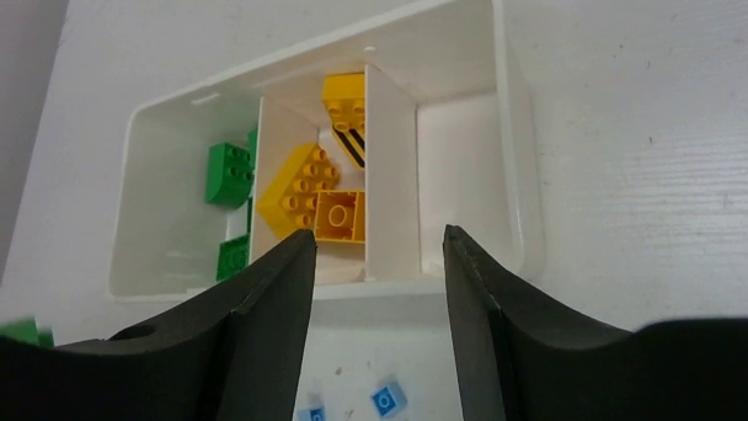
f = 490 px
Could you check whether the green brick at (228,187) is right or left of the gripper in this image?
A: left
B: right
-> A: left
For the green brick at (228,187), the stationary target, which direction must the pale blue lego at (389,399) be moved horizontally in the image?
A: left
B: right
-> A: left
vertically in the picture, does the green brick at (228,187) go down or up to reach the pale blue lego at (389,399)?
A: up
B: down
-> B: down
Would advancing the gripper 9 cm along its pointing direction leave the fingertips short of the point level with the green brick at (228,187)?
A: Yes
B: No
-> A: Yes
